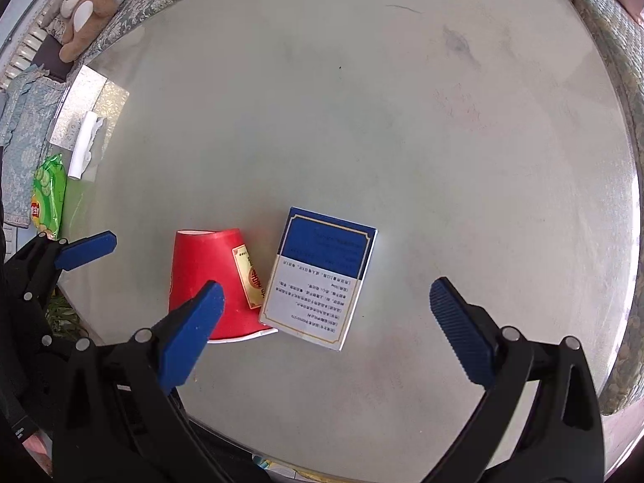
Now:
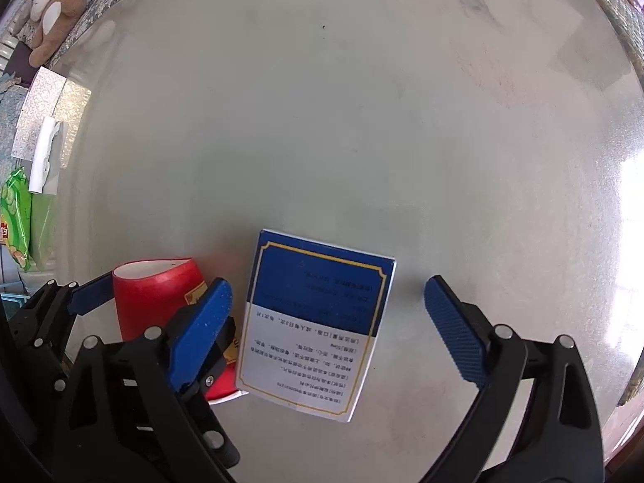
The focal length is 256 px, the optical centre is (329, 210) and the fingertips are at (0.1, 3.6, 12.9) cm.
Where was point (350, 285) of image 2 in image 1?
[346, 243]
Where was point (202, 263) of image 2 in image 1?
[241, 233]
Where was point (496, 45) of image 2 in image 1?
[470, 81]
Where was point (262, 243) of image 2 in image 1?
[291, 215]
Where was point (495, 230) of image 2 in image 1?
[453, 216]
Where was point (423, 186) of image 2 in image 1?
[401, 183]
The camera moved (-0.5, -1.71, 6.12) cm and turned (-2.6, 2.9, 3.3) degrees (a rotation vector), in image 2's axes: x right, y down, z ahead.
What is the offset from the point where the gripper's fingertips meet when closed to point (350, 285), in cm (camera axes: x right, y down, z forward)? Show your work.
Same point in image 1: (346, 243)
Lens distortion: small
With the camera's turn undone = (346, 243) rotated by (2.6, -2.9, -3.3) degrees = (334, 231)
Parallax in y = 231 - 285 = -54 px
Pixels from centre = 231 - 210 = 21 px
Depth = (focal length * move down - pixels from centre * move ahead) / parallax = (256 * (-1.71) - 21 * 6.12) / (-54) = (-437.76 - 128.52) / (-54) = -566.28 / (-54) = 10.5 cm
Right of the camera = (x - centre x) * depth / focal length = (350 - 329) * 10.5 / 256 = 0.9 cm
Down from the camera = (y - centre y) * depth / focal length = (285 - 210) * 10.5 / 256 = 3.1 cm
Offset = (right, down, depth) - fingertips = (0.9, 3.1, 10.5) - (0.1, 3.6, 12.9) = (0.8, -0.5, -2.4) cm
Between the fingers? maybe
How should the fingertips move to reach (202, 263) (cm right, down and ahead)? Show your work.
Same point in image 1: (241, 233)
Lens distortion: too large to triangulate
Estimated depth: about 13.8 cm
Right of the camera: about -7.6 cm
Down from the camera: about 3.2 cm
Offset = (right, down, depth) - fingertips = (-7.6, 3.2, 13.8) - (0.1, 3.6, 12.9) = (-7.7, -0.4, 0.9) cm
Between the fingers? no
